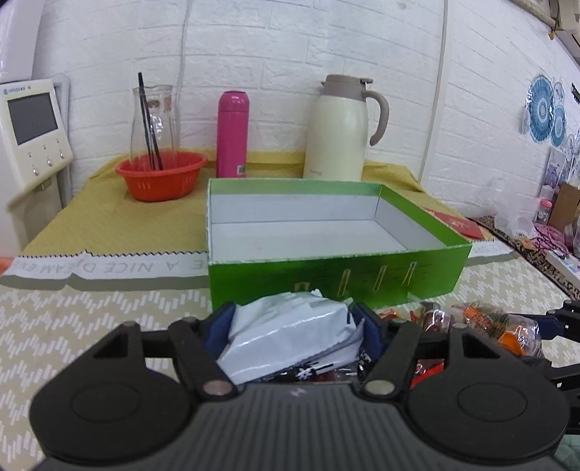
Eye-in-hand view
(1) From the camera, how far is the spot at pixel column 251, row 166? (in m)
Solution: ~0.613 metres
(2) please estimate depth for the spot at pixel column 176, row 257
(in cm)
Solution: ~30.6 centimetres
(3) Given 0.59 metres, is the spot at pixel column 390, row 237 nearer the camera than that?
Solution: yep
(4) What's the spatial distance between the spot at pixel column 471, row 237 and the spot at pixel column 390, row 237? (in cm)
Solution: ~19.8 centimetres
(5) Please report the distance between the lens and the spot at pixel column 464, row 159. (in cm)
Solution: ~74.4 centimetres
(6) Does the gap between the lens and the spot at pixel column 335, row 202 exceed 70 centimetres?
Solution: nope
